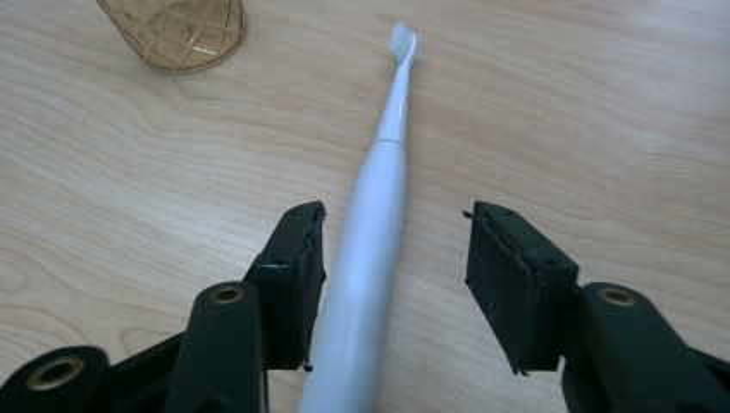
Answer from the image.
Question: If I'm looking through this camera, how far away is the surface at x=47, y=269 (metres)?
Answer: Approx. 0.166 metres

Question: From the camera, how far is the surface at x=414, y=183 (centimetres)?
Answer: Approx. 18.1 centimetres

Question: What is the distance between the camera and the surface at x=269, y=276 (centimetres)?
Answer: Approx. 7.2 centimetres

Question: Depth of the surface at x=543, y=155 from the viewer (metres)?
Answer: Approx. 0.185 metres

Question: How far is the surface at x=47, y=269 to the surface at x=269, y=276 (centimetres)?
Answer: Approx. 15.6 centimetres

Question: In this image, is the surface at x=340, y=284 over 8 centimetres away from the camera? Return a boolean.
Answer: True

